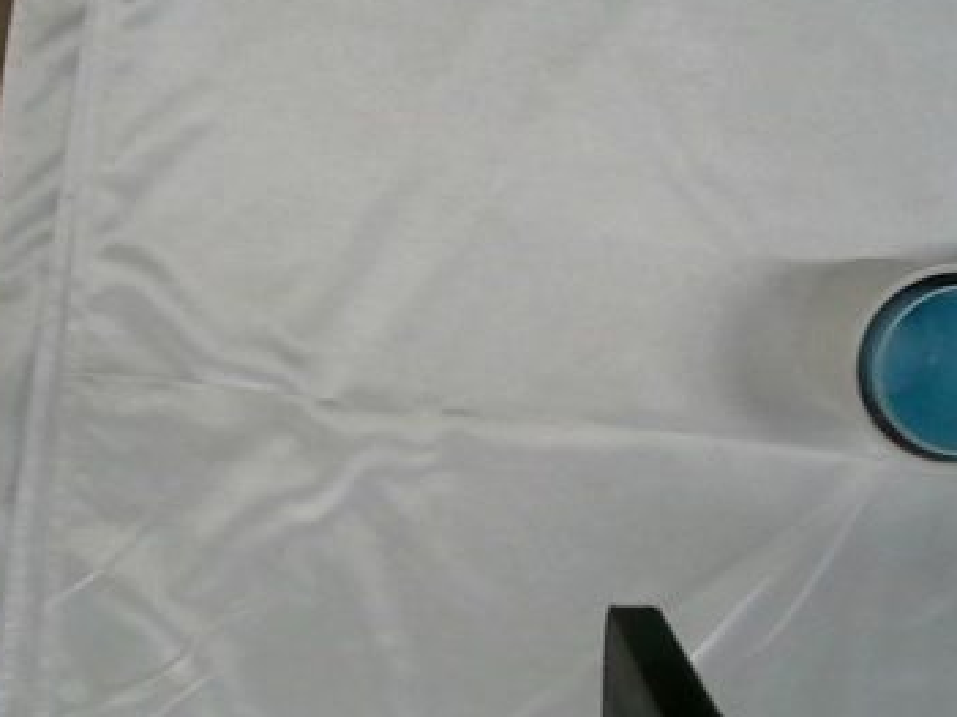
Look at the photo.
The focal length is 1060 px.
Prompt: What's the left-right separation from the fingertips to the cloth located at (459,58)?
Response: Right by 6.0 centimeters.

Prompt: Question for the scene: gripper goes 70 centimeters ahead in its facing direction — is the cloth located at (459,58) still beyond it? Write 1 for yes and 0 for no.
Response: 0

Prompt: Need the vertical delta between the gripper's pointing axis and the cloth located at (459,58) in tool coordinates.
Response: Up by 13.0 centimeters.

